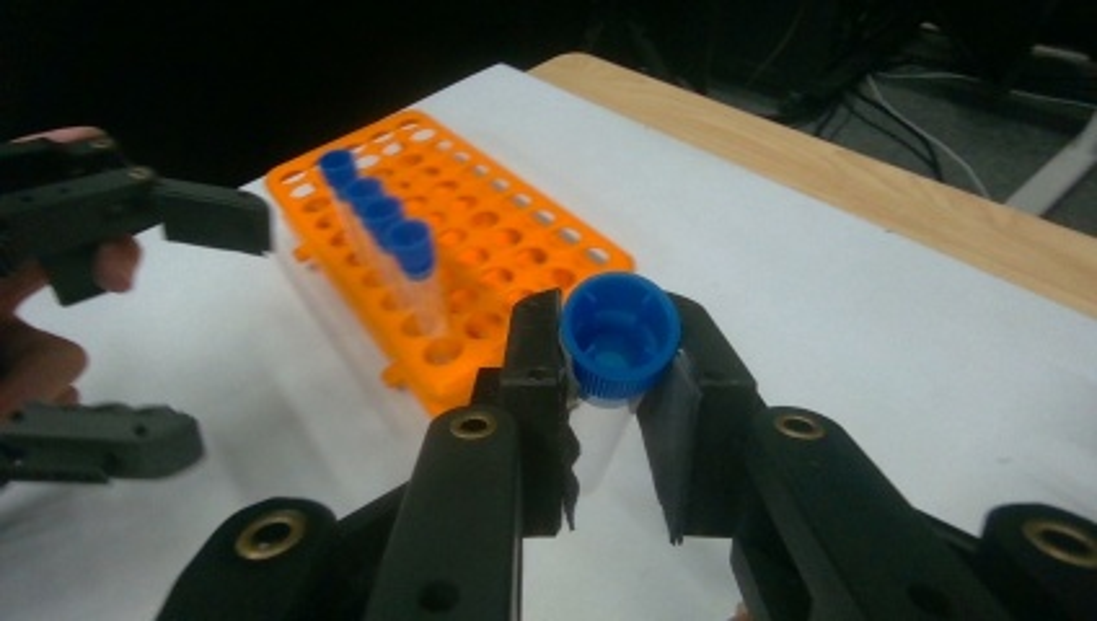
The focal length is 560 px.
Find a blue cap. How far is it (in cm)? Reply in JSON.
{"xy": [622, 324], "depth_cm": 9.3}
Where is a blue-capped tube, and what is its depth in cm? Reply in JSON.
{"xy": [410, 239], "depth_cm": 20.8}
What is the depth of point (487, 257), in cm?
30.1
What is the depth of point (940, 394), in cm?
26.7
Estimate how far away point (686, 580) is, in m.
0.23
